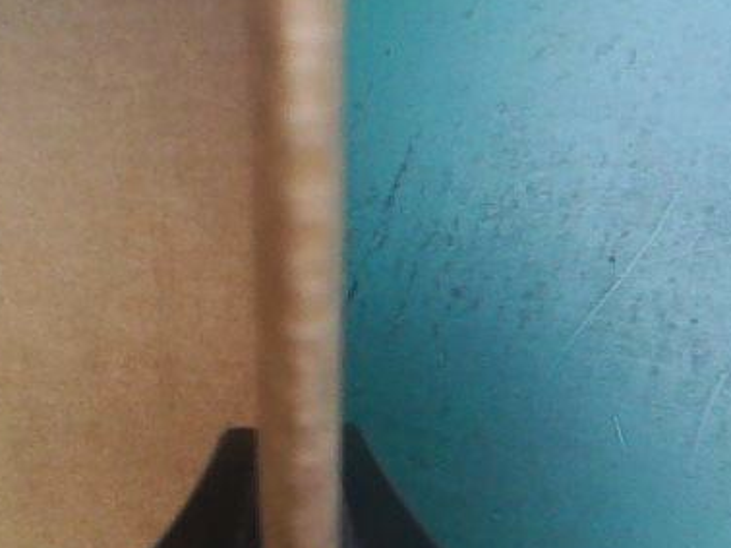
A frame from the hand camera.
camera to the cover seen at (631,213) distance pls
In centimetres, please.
Roughly 33.0 centimetres.

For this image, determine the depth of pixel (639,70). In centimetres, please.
Roughly 33.8 centimetres.

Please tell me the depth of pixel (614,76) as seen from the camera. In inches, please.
Roughly 13.4 inches.

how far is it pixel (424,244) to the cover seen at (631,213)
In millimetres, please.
Roughly 70 millimetres.

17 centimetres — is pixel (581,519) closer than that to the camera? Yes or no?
No.

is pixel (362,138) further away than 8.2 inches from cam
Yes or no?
Yes.

